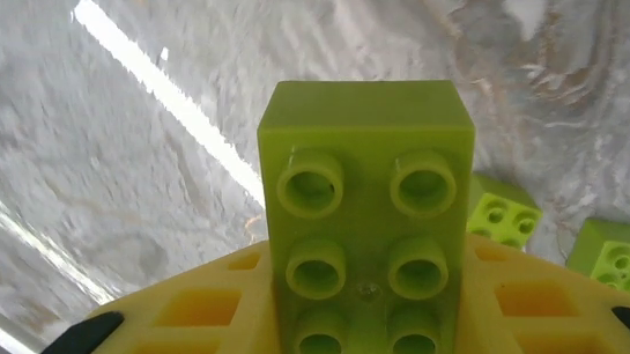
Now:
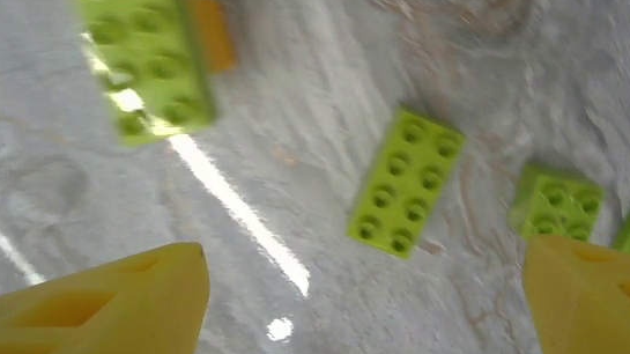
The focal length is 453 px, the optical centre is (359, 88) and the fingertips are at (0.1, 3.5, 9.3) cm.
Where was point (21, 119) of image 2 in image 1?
[93, 203]
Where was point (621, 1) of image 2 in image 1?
out of view
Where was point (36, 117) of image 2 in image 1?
[109, 200]
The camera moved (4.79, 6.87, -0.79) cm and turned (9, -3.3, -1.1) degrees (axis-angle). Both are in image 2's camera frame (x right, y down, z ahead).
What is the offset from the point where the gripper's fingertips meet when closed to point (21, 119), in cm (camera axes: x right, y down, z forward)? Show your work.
In image 1: (93, 203)
Lens distortion: small
Without the rotation = (93, 203) rotated by (-9, 3.3, 1.1) degrees = (111, 272)
Parallax in y = 272 − 119 = 153 px
Pixels from centre = 272 − 88 = 184 px
Depth = (focal length × move down − pixels from centre × move ahead) / parallax = (453 × 6.87 − 184 × (-0.79)) / 153 = (3112.11 − (-145.36)) / 153 = 3257.47 / 153 = 21.3 cm
Right of the camera ≈ -16.1 cm
Down from the camera ≈ 1.5 cm
From the fingertips = (right, down, depth) − fingertips = (-16.1, 1.5, 21.3) − (0.1, 3.5, 9.3) = (-16.2, -2.0, 12.0) cm
Would closing now pinch that exact spot? no
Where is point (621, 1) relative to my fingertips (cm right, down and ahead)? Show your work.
In image 1: out of view, so can't triangulate
Depth by eye ≈ 20.8 cm
Right of the camera = (x − centre x) × depth / focal length = (621 − 359) × 20.8 / 453 = 12.0 cm
Down from the camera = (y − centre y) × depth / focal length = (1 − 88) × 20.8 / 453 = -4.0 cm
From the fingertips = (right, down, depth) − fingertips = (12.0, -4.0, 20.8) − (0.1, 3.5, 9.3) = (11.9, -7.5, 11.5) cm
Would closing now pinch that exact spot? no
